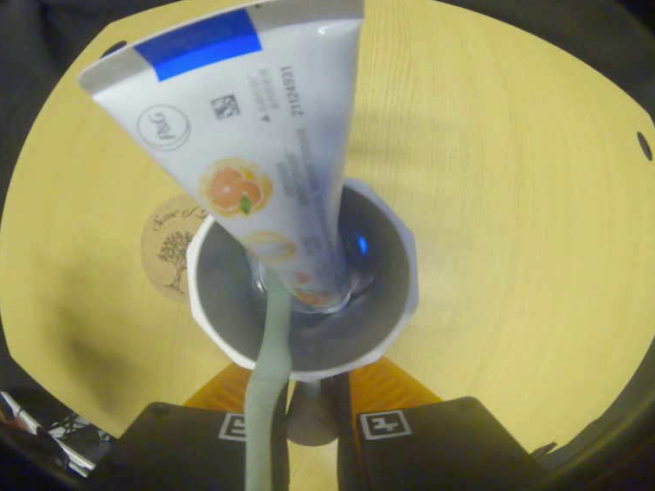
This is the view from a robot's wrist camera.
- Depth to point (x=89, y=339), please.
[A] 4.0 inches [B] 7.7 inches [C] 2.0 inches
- [B]
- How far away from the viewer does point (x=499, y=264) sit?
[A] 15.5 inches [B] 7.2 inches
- [B]
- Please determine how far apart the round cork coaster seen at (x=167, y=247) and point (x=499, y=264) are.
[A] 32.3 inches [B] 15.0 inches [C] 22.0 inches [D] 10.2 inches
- [D]
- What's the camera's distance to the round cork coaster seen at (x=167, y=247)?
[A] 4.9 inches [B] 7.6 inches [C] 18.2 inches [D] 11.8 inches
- [B]
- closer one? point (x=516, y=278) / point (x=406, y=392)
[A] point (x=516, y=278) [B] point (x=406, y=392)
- [B]
